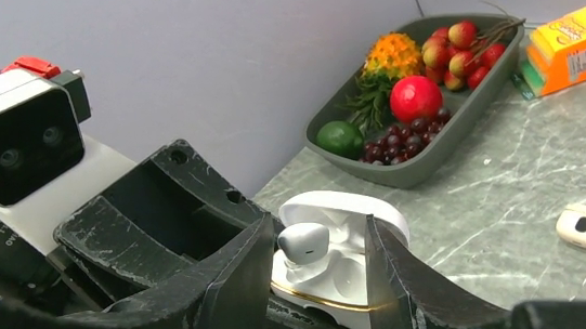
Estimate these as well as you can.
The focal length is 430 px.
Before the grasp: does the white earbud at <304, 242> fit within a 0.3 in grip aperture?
Nope
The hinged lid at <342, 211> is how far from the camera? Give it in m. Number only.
0.153
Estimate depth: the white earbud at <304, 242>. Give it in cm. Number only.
15.5
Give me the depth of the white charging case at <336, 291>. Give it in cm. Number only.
15.3
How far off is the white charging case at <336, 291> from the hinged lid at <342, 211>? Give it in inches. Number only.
1.1
